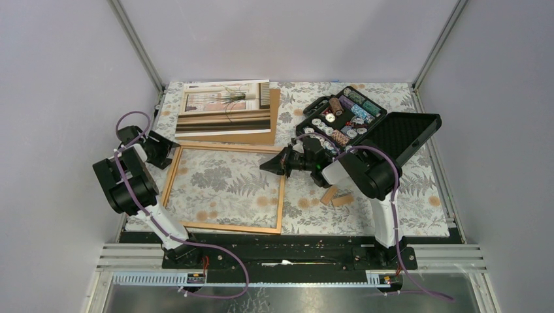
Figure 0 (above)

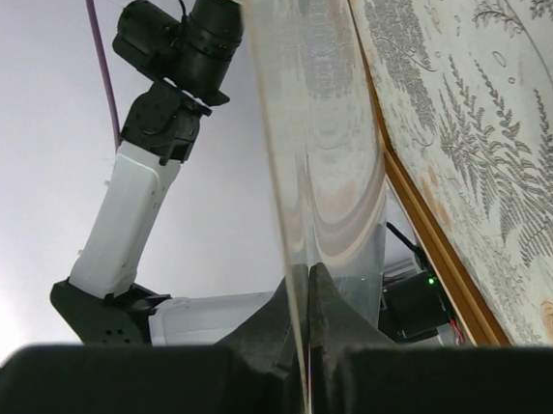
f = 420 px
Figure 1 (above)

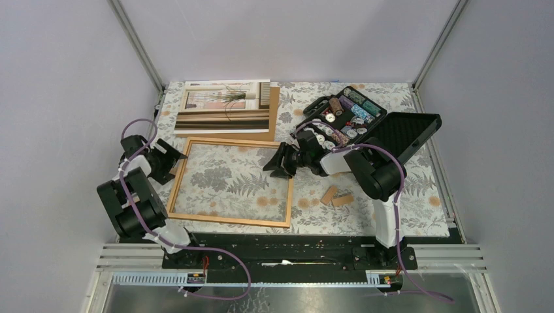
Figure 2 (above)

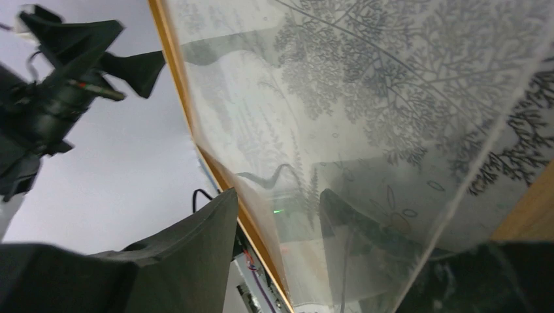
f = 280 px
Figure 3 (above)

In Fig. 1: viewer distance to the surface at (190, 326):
18.9 in
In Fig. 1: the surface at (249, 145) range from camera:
26.9 in
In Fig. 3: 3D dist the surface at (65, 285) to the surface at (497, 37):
3.5 in
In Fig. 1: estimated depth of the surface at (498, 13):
5.1 in
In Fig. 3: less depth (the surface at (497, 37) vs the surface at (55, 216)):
the surface at (497, 37)
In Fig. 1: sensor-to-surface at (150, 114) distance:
17.8 in
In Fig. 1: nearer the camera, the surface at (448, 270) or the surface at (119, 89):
the surface at (448, 270)
